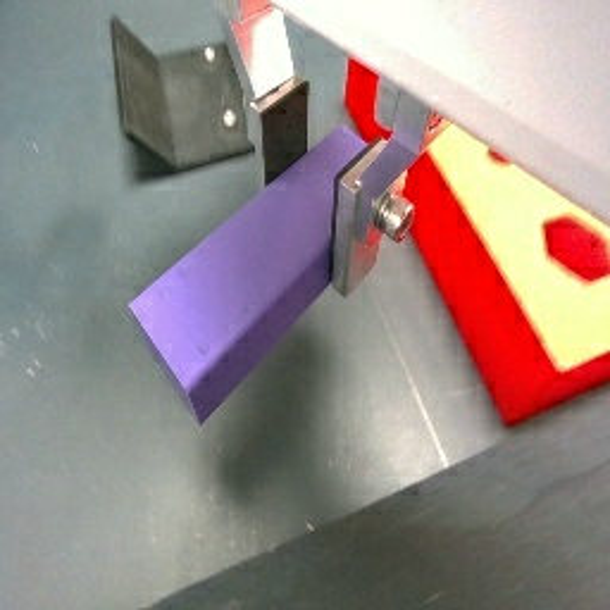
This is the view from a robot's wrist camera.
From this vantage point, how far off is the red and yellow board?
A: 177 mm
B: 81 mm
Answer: A: 177 mm
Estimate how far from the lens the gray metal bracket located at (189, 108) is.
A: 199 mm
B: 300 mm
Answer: B: 300 mm
